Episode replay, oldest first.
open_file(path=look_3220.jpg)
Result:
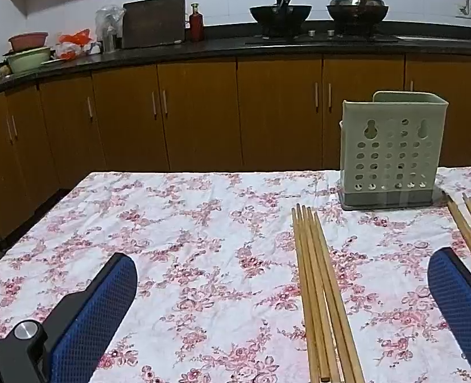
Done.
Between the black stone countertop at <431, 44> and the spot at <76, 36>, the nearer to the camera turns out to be the black stone countertop at <431, 44>.
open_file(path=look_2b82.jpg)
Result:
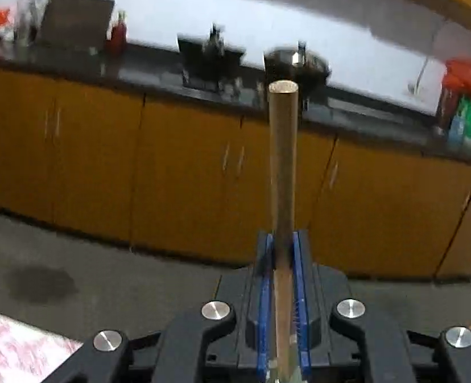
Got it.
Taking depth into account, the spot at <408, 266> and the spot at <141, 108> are 58.0 inches apart.
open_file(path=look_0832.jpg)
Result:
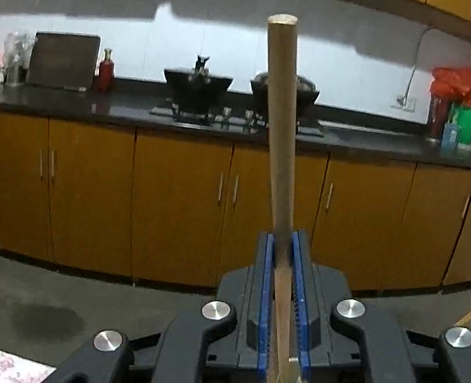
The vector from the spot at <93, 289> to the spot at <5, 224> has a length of 20.8 inches.
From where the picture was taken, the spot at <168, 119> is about 52.6 inches away.
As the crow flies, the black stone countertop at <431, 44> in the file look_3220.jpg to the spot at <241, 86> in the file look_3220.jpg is 35.8 inches.
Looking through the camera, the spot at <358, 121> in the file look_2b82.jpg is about 57.3 inches away.
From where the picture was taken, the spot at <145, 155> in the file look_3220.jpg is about 69.8 inches away.
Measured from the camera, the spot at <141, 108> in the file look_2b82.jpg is 50.3 inches away.
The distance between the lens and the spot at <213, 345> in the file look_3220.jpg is 10.9 inches.
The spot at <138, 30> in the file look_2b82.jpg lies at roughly 65.7 inches from the camera.
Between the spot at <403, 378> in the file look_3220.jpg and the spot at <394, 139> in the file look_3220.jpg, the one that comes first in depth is the spot at <403, 378> in the file look_3220.jpg.
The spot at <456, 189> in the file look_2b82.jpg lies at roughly 57.1 inches from the camera.
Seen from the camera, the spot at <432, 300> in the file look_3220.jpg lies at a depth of 11.0 inches.
